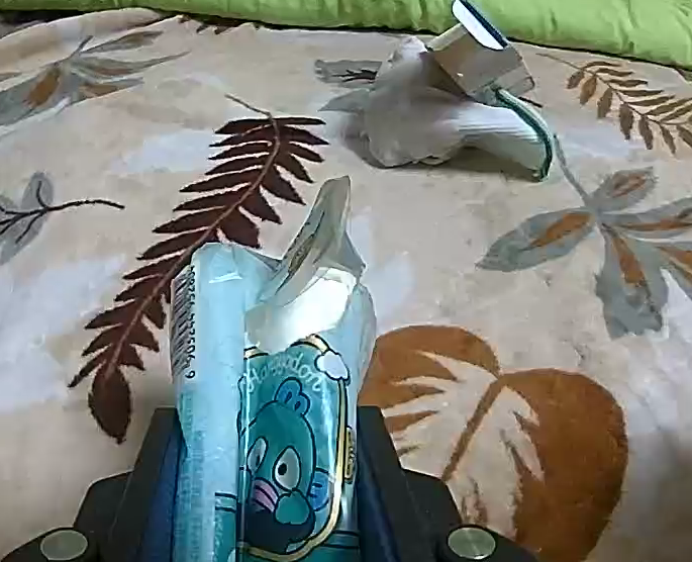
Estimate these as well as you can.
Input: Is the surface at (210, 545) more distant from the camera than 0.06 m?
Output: Yes.
